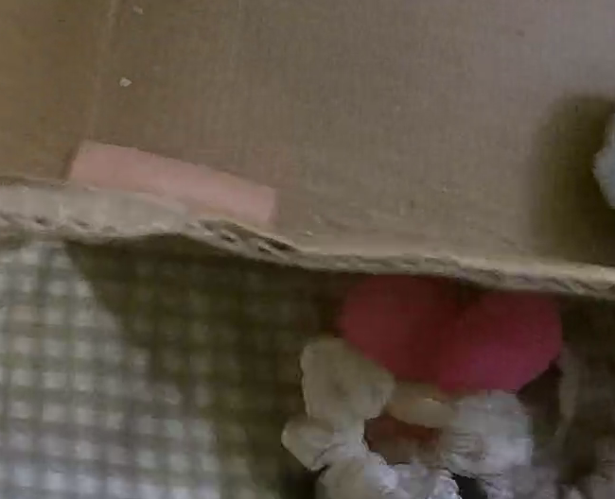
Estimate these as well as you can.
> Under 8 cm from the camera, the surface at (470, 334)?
No
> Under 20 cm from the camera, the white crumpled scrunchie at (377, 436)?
Yes
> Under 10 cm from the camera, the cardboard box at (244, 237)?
Yes
